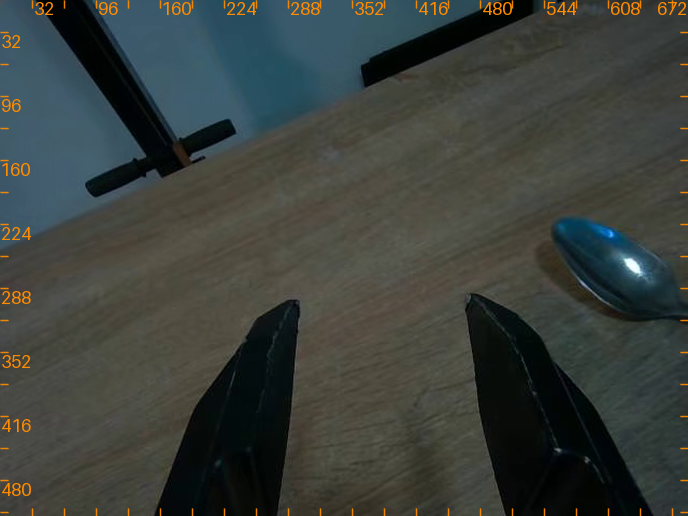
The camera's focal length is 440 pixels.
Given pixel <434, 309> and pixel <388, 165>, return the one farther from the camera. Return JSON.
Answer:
{"value": "pixel <388, 165>"}
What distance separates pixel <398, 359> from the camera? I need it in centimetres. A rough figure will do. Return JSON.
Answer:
{"value_cm": 22}
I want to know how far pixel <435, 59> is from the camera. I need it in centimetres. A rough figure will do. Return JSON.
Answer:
{"value_cm": 43}
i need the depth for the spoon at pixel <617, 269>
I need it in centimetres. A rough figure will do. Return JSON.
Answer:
{"value_cm": 21}
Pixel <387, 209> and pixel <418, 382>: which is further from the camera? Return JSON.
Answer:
{"value": "pixel <387, 209>"}
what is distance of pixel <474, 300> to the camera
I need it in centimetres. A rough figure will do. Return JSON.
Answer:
{"value_cm": 10}
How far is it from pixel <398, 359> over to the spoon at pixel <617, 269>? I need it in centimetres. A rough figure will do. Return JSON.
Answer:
{"value_cm": 11}
